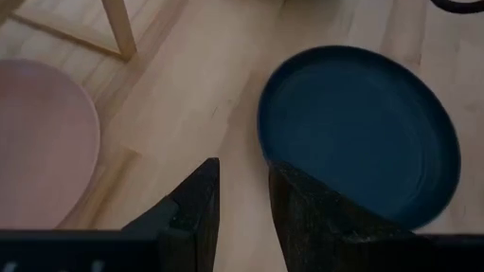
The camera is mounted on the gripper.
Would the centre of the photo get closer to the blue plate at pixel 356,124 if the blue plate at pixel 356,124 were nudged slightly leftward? Yes.
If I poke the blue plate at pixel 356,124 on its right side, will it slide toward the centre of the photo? Yes.
